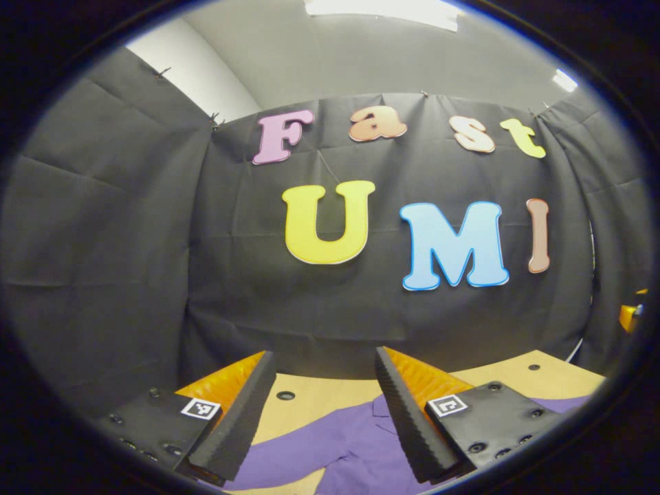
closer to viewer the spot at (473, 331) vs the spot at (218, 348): The spot at (473, 331).
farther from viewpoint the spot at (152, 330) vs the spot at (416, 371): The spot at (152, 330).
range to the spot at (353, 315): 27.5 inches.
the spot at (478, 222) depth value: 25.4 inches.
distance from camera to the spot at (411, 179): 30.4 inches.
